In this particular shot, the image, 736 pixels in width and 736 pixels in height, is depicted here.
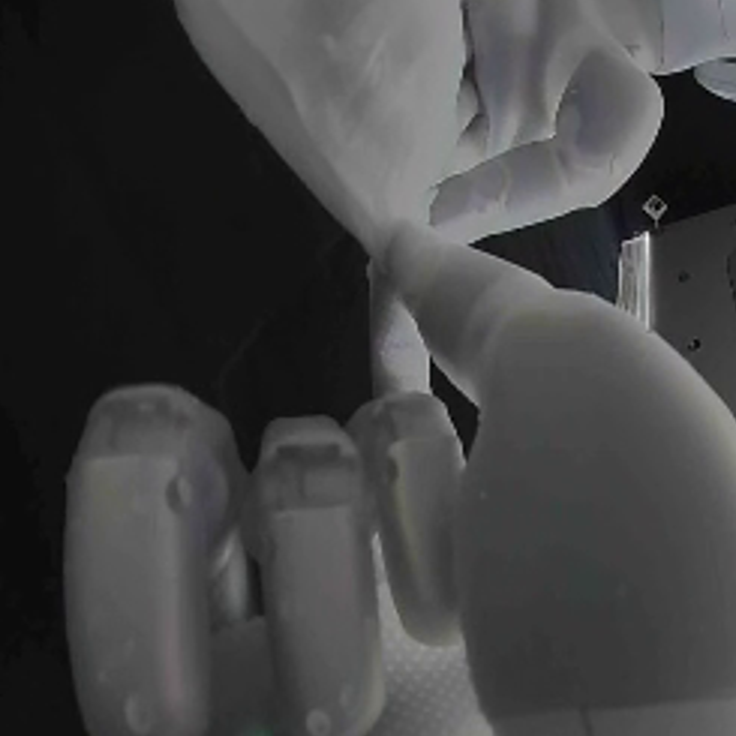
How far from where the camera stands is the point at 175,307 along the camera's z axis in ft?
1.713

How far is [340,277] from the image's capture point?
72.4 centimetres

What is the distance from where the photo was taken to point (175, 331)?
20.41 inches

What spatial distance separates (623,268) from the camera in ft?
6.749

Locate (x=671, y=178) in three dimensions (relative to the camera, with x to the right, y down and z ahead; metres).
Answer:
(1.792, -0.972, 1.882)

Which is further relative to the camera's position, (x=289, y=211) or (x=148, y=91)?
(x=289, y=211)

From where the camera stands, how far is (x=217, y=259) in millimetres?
568

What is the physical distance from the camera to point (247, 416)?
0.579 metres

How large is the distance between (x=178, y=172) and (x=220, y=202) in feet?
0.235

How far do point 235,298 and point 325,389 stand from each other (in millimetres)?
189

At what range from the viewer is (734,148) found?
5.157 feet

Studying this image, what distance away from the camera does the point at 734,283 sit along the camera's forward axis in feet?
4.694

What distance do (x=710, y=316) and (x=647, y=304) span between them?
0.366 metres

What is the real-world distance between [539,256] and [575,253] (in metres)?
0.414

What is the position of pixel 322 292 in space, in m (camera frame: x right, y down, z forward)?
(-0.078, -0.101, 0.693)

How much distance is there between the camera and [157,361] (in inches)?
19.64

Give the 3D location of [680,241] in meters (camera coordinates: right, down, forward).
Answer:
(1.814, -0.635, 1.859)

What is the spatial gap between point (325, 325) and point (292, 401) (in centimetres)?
12.2

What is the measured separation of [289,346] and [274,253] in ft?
0.390
